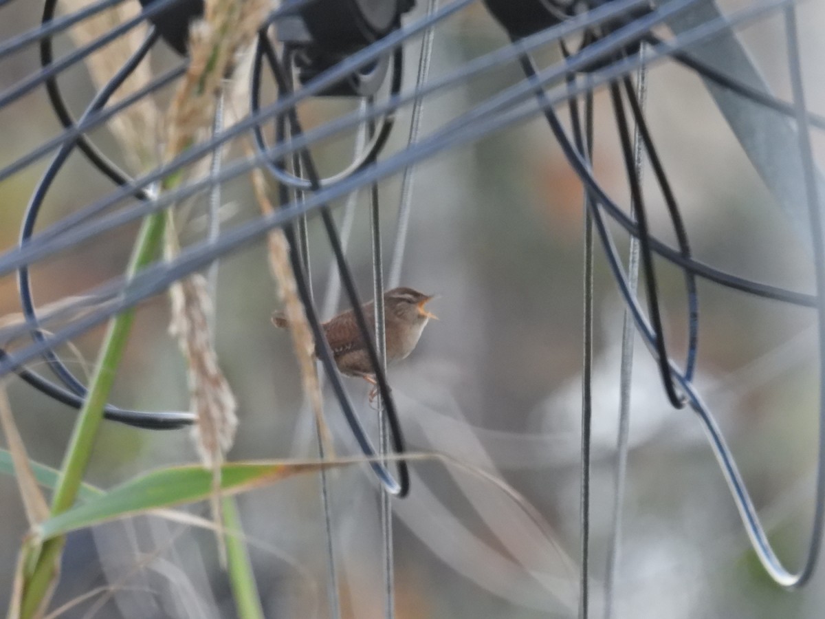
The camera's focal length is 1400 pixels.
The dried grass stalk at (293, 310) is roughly 8 mm across.
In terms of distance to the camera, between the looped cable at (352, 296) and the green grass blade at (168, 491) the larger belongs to the looped cable.
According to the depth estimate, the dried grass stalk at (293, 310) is 729 mm from the camera.
